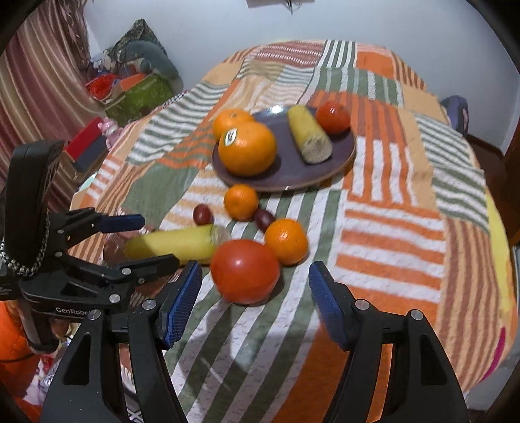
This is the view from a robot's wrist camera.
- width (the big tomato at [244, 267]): 4.8 cm
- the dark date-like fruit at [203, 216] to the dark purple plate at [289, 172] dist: 10.8 cm
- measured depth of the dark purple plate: 22.5 cm
